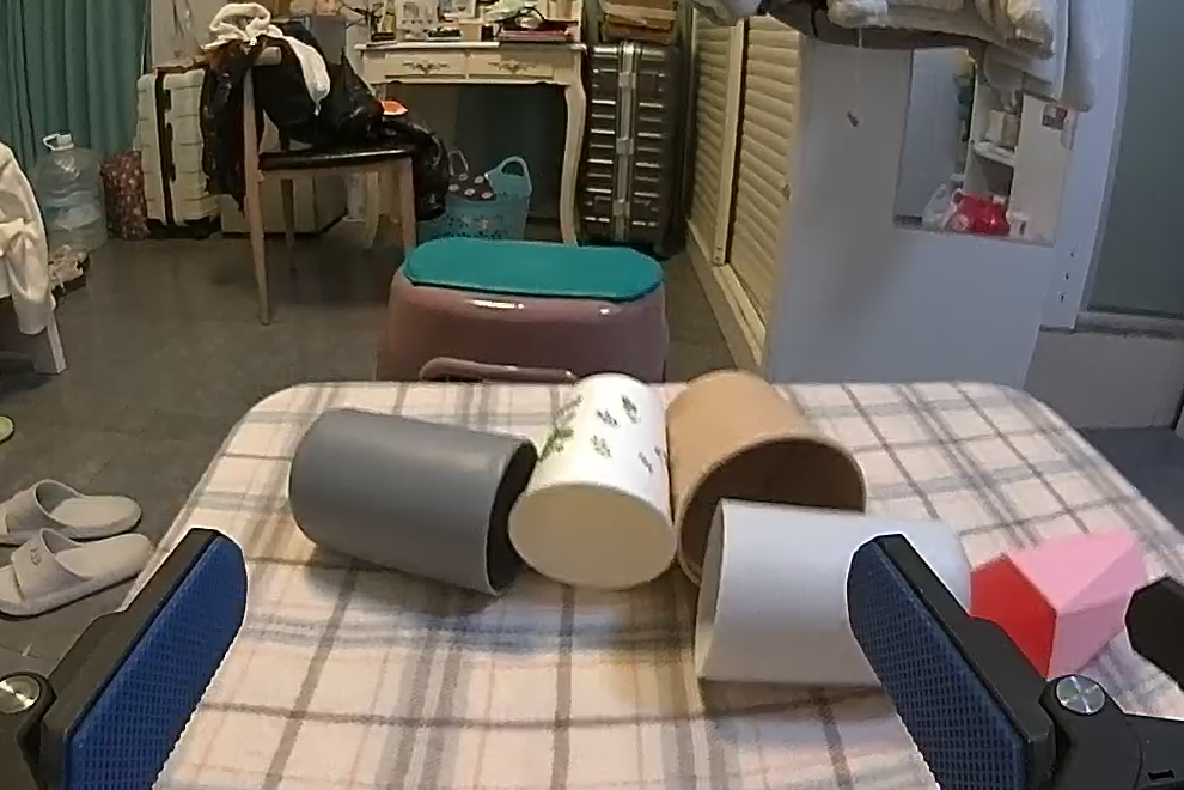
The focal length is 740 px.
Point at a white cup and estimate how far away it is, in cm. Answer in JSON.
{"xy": [594, 511], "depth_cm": 29.7}
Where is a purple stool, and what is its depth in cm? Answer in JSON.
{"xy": [522, 311], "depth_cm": 79.7}
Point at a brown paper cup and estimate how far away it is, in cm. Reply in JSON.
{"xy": [740, 441], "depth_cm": 29.3}
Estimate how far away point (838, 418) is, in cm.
46.7
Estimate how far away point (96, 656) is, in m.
0.072
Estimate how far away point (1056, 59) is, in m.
1.008
